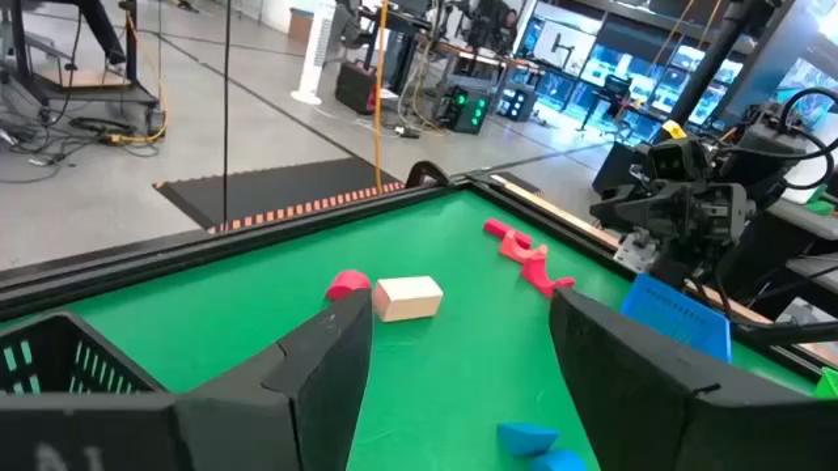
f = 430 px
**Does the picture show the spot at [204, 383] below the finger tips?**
Yes.

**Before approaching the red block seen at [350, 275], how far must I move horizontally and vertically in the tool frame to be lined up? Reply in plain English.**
Aligning the claw with the red block seen at [350, 275] in the gripper frame takes 7.9 cm to the left and 11.4 cm down.

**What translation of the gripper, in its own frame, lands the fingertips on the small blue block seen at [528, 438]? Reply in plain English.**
Go 6.6 cm to the right, 18.4 cm down and 14.1 cm forward.

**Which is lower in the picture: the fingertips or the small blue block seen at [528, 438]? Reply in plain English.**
In the picture, the small blue block seen at [528, 438] appears lower than the fingertips.

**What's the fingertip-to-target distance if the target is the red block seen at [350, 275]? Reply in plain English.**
approx 30.3 cm

